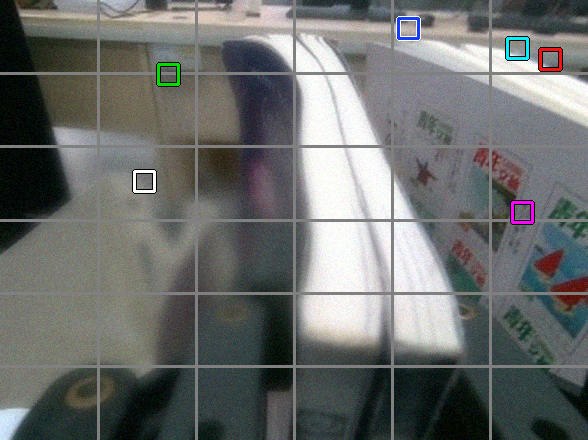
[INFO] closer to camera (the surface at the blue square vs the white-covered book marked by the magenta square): the white-covered book marked by the magenta square
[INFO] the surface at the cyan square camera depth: 1.23 meters
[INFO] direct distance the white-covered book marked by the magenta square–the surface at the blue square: 1.41 meters
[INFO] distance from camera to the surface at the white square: 1.91 meters
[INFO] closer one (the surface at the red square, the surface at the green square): the surface at the red square
